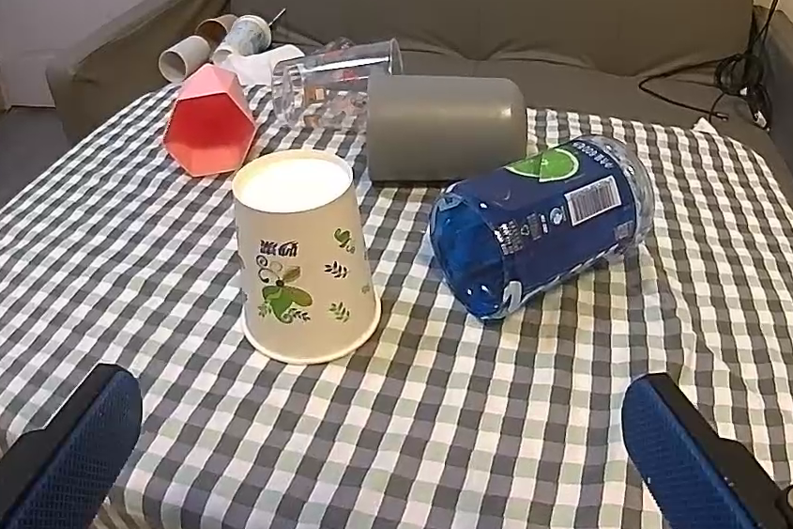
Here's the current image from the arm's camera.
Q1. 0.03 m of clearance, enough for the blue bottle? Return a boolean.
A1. False

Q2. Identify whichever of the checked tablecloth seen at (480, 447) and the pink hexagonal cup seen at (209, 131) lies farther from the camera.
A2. The pink hexagonal cup

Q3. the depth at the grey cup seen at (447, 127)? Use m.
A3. 0.36 m

